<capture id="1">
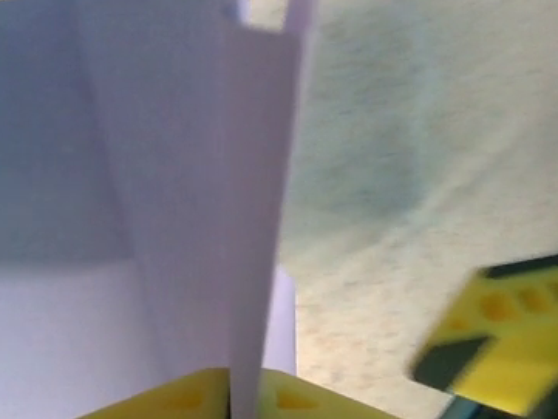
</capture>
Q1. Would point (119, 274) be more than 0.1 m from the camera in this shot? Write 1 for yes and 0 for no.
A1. 1

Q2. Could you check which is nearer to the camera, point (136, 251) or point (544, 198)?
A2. Point (136, 251)

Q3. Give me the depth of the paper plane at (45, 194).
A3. Around 0.136 m

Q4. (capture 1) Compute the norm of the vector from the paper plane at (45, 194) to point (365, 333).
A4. Around 0.186 m

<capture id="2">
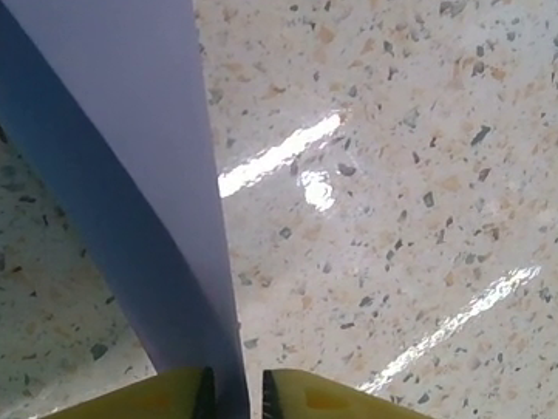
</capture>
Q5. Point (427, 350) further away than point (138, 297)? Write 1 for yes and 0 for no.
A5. 1

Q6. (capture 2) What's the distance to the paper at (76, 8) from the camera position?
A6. Around 0.082 m

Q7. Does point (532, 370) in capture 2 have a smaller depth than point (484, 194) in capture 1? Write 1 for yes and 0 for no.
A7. 1

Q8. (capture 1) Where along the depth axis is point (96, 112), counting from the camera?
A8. Around 0.142 m

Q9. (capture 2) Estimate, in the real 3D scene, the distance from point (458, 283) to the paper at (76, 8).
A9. Around 0.103 m

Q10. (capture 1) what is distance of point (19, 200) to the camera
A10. Around 0.132 m

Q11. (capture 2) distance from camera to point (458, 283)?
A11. Around 0.142 m

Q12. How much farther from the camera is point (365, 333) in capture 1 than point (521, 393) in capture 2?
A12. 0.119 m

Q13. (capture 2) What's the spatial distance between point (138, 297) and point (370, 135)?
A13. Around 0.054 m

